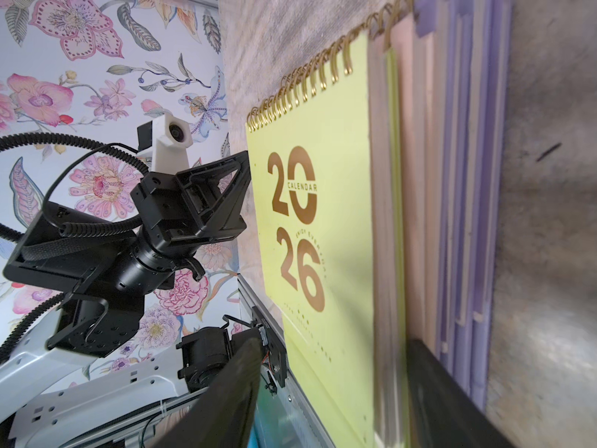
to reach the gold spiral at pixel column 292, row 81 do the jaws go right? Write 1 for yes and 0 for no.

0

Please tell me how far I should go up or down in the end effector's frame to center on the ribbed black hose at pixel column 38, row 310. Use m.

The TCP, moving up or down in the gripper frame to center on the ribbed black hose at pixel column 38, row 310, needs to go 0.100 meters down.

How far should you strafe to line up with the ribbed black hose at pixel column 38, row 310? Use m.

Laterally, the ribbed black hose at pixel column 38, row 310 lies away from the gripper tips by 0.291 meters left.

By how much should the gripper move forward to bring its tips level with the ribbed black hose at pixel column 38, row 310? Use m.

The approach-axis offset between the TCP and the ribbed black hose at pixel column 38, row 310 is 0.115 meters.

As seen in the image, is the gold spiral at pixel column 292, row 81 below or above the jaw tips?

In the image, the gold spiral at pixel column 292, row 81 is above the jaw tips.

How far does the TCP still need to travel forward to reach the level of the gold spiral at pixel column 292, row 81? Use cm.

For the fingertips to be even with the gold spiral at pixel column 292, row 81, the arm must advance 6.9 centimeters.

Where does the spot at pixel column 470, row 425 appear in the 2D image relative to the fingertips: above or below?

The spot at pixel column 470, row 425 appears below the fingertips in the 2D image.

